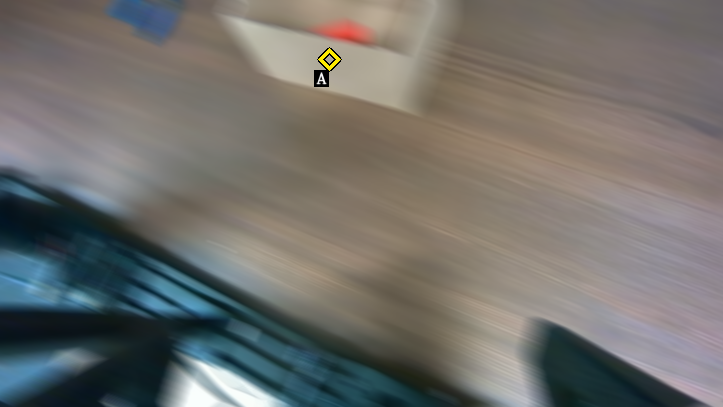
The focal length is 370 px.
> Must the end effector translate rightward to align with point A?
No
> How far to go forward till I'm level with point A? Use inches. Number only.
12.9
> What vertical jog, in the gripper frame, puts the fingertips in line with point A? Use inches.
up: 1.9
